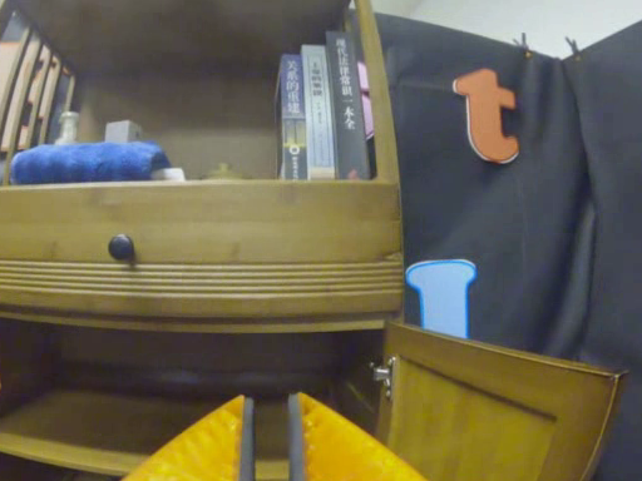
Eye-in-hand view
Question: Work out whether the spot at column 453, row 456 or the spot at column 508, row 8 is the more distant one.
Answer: the spot at column 508, row 8

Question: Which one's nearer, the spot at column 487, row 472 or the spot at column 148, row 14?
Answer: the spot at column 487, row 472

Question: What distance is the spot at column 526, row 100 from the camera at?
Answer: 1.008 metres

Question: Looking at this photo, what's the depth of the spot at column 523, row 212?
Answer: 0.929 metres

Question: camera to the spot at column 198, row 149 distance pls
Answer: 0.769 metres

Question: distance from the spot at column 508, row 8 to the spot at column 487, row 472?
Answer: 2.356 metres

